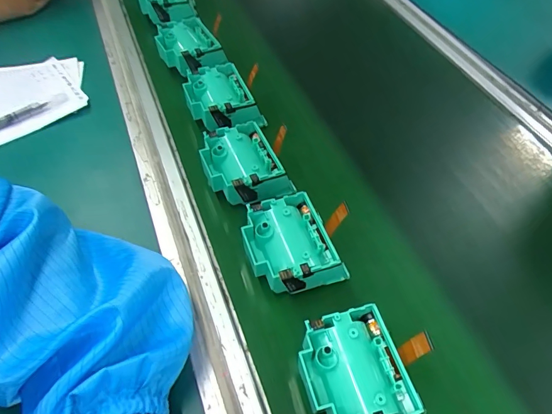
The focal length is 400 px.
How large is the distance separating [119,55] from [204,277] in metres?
0.381

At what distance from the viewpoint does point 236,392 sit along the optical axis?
28.3 centimetres

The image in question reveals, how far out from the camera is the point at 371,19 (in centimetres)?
88.6

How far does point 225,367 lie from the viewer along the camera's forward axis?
0.292 meters

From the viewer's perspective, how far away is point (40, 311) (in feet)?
0.828

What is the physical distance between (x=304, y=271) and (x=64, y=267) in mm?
169

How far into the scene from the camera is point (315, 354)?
27.4cm

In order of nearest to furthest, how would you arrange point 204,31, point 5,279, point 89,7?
point 5,279 < point 204,31 < point 89,7

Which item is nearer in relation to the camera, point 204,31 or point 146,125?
point 146,125

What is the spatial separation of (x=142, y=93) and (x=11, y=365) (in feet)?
1.189

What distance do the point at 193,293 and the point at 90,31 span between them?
48.5 cm

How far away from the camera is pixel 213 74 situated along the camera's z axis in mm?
465

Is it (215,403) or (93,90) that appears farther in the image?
(93,90)

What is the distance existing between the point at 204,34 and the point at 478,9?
1.151m

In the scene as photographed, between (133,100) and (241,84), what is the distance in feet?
0.431

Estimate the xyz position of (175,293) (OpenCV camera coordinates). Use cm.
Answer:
(-7.3, 6.3, 29.1)

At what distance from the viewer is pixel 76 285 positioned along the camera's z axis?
10.69 inches

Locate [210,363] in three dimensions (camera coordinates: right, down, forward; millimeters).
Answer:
(-48, 115, 296)

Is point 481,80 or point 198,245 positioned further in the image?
point 481,80

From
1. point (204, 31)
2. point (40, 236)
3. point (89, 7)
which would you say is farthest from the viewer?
point (89, 7)

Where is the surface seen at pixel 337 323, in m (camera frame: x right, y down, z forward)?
(0.043, 0.081, 0.280)

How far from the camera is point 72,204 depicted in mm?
411

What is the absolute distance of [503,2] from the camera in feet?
4.189
